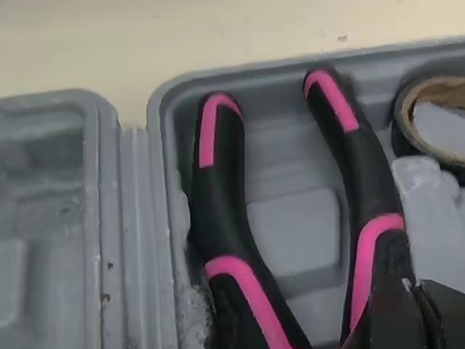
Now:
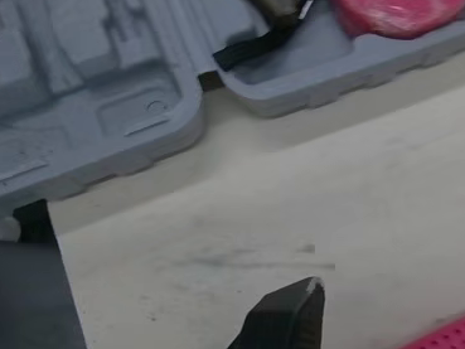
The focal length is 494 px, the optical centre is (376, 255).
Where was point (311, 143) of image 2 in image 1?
out of view
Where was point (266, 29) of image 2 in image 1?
out of view
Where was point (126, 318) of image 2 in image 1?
out of view
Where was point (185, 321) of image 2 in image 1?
out of view
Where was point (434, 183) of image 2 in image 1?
out of view
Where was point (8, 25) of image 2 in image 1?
out of view
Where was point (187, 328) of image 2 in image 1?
out of view
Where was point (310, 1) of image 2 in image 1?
out of view
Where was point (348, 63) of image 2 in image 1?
out of view
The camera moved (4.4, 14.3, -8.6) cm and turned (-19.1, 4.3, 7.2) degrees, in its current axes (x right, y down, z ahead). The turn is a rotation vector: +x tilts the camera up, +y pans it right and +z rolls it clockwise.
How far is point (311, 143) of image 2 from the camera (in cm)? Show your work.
Same point in image 1: out of view, so can't triangulate
Depth by eye ≈ 18.7 cm
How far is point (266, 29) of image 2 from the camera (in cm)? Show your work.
Same point in image 1: out of view, so can't triangulate
Depth by eye ≈ 18.6 cm
